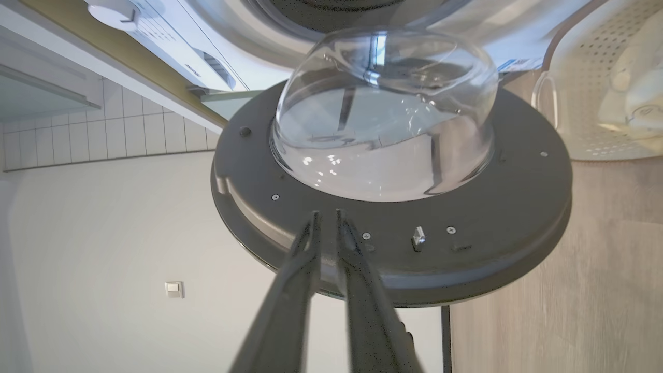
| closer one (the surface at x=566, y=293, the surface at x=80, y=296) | the surface at x=566, y=293 |
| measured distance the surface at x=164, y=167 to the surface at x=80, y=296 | 1.05 m |
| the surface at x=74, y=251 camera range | 1.62 m |
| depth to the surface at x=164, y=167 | 1.59 m |
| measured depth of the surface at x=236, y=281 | 1.57 m |
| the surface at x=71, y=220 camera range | 1.61 m |
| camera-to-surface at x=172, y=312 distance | 1.58 m |
